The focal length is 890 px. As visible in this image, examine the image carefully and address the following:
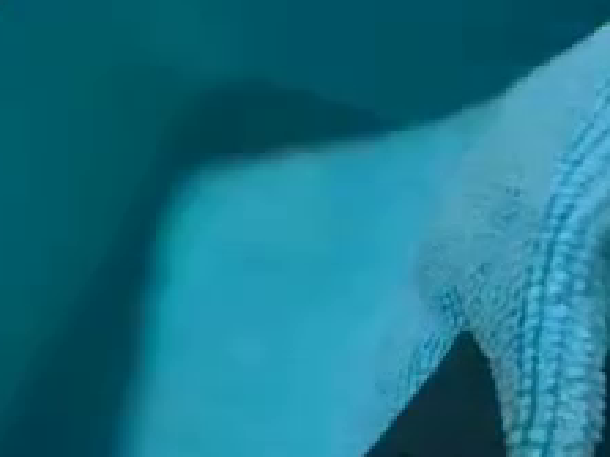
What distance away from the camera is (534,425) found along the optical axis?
3.17 inches

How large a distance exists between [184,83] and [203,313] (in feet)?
0.196

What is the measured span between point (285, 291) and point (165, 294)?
30 millimetres

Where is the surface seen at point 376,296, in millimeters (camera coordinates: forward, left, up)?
(185, -15, -14)

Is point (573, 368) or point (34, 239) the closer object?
point (573, 368)

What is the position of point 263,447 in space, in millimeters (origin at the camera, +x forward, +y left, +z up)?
(181, 8, -44)

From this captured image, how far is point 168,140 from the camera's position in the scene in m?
0.224

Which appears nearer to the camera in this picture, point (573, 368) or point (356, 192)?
point (573, 368)

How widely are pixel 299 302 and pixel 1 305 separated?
0.227 ft

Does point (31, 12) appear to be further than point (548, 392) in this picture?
Yes

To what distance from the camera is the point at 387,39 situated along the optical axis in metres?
0.199

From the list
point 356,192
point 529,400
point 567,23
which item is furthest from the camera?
point 356,192

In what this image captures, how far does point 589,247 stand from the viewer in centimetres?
9.4

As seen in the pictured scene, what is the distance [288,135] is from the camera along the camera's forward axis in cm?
21.8

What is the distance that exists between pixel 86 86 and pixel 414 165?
0.080m

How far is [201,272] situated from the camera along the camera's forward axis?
0.680 feet

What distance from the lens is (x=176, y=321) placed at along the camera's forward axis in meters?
0.204

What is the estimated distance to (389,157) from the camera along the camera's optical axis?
20.4 centimetres

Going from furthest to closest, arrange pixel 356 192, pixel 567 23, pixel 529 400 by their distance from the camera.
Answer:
pixel 356 192 → pixel 567 23 → pixel 529 400

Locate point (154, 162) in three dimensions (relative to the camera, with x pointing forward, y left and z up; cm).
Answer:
(22.4, 3.6, 1.6)

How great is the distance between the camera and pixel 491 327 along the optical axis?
0.097 m
